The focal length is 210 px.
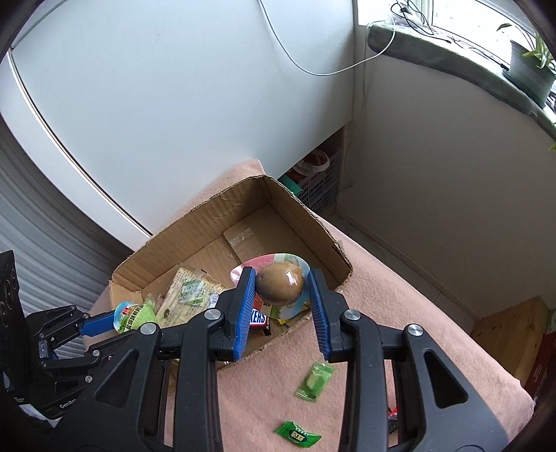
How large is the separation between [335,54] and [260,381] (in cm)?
60.3

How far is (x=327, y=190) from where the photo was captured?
83.8 cm

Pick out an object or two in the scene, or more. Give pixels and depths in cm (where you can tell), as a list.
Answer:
- egg pack (279,283): 11.0 cm
- light green packet (315,380): 17.7 cm
- dark green candy (296,434)

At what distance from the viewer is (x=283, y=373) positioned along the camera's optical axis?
18.9 centimetres

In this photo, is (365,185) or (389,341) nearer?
(389,341)

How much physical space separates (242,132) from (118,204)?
23.8 centimetres

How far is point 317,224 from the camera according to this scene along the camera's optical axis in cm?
21.1

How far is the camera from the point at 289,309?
4.62 inches

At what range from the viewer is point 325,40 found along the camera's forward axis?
325 millimetres

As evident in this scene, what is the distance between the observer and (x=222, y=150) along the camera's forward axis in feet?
1.126

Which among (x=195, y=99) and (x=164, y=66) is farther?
(x=195, y=99)

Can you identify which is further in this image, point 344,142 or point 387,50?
point 344,142

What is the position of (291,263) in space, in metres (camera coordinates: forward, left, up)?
(0.125, -0.007, -0.026)

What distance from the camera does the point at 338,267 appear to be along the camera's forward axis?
208mm

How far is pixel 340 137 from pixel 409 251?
56.2 centimetres

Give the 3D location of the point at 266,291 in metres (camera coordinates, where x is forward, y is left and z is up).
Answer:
(0.112, 0.007, -0.039)

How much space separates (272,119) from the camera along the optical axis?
38.1 centimetres

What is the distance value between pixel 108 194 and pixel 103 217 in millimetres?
35
